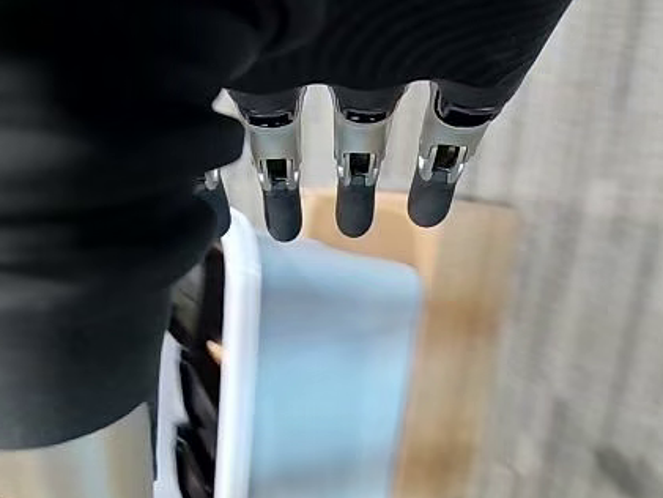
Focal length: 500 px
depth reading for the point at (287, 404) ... 18.7 inches
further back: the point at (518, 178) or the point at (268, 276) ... the point at (518, 178)
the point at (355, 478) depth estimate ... 22.8 inches
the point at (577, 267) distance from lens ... 23.5 inches
